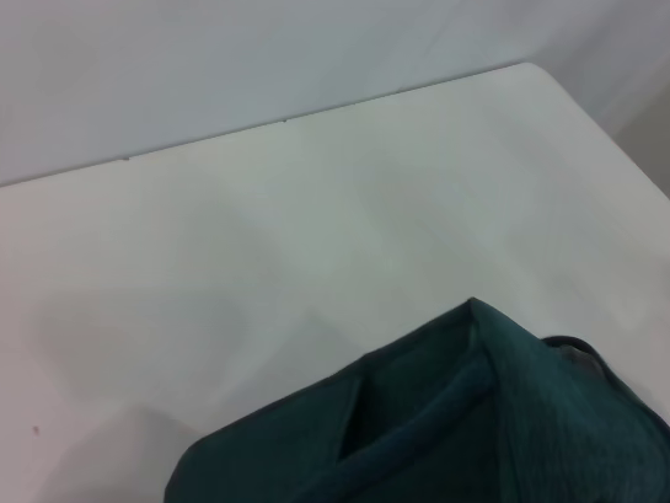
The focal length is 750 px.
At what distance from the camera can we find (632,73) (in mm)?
1101

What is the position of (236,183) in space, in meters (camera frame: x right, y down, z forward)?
(-0.062, -0.043, 0.471)

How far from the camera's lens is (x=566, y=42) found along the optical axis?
0.785 meters

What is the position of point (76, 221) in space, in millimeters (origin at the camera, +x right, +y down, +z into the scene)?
(-137, -16, 398)

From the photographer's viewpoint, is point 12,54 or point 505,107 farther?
point 505,107

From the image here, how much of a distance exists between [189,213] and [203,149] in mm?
55

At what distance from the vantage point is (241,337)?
408mm

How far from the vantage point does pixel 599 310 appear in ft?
1.905

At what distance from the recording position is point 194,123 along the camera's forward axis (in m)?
0.454

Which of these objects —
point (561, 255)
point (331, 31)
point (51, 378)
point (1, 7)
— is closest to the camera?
point (1, 7)

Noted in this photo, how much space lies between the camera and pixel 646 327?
1.956 ft

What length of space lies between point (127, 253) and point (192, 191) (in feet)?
0.217

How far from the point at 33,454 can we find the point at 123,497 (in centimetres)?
4.2

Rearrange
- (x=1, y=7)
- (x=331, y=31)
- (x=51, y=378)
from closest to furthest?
(x=1, y=7), (x=51, y=378), (x=331, y=31)

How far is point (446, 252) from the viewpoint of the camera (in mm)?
534

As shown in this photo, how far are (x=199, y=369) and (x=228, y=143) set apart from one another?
0.168 metres

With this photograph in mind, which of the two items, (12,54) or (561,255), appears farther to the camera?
(561,255)

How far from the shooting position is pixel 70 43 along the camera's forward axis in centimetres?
32.7

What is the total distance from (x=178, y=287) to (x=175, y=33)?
0.132m

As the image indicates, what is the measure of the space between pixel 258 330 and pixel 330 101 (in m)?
0.208

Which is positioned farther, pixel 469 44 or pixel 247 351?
pixel 469 44

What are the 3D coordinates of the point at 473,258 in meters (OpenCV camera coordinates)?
(0.101, 0.005, 0.544)

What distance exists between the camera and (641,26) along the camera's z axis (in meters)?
0.907
